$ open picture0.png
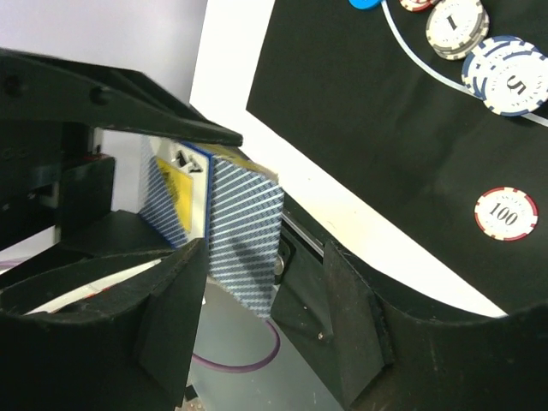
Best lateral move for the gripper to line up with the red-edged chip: right.
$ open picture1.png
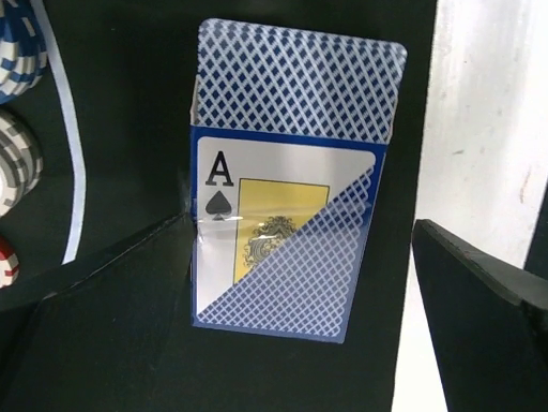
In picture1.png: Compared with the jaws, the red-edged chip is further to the left in the image.
